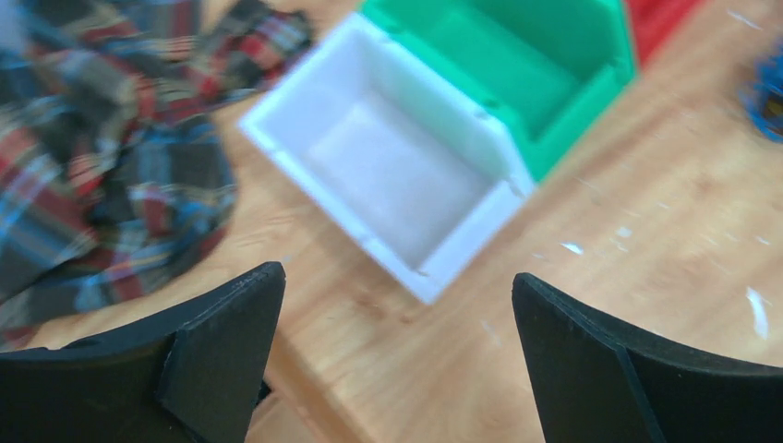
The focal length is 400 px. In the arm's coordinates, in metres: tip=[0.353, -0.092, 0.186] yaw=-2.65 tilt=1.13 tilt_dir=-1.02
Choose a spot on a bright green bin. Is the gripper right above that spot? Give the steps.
Bright green bin: pixel (534, 55)
Where the gripper would land: (422, 301)
Offset right in the image ≈ 0.095 m
Offset up in the image ≈ 0.216 m
Image right, in the arm's axes = (cos(yaw), sin(yaw)) = (cos(-2.65), sin(-2.65)) = (-0.882, -0.472)
Image up, in the arm's axes = (-sin(yaw), cos(yaw)) = (0.472, -0.882)
Move = offset right × image right + offset up × image up = 0.095 × (-0.882, -0.472) + 0.216 × (0.472, -0.882) = (0.018, -0.235) m
New position = tip + move = (0.353, -0.092) + (0.018, -0.235) = (0.371, -0.327) m
Length of the move = √(0.018² + (-0.235)²) = 0.236 m
Lined up (within 0.02 m)? 0.236 ≥ 0.02, so no
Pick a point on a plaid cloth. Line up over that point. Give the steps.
Plaid cloth: pixel (118, 185)
Where the gripper would land: (422, 301)
Offset right in the image ≈ -0.257 m
Offset up in the image ≈ 0.092 m
Image right, in the arm's axes = (cos(yaw), sin(yaw)) = (cos(-2.65), sin(-2.65)) = (-0.882, -0.472)
Image up, in the arm's axes = (-sin(yaw), cos(yaw)) = (0.472, -0.882)
Move = offset right × image right + offset up × image up = -0.257 × (-0.882, -0.472) + 0.092 × (0.472, -0.882) = (0.270, 0.040) m
New position = tip + move = (0.353, -0.092) + (0.270, 0.040) = (0.623, -0.052) m
Length of the move = √(0.270² + 0.040²) = 0.273 m
Lined up already (within 0.02 m)? 0.273 ≥ 0.02, so no
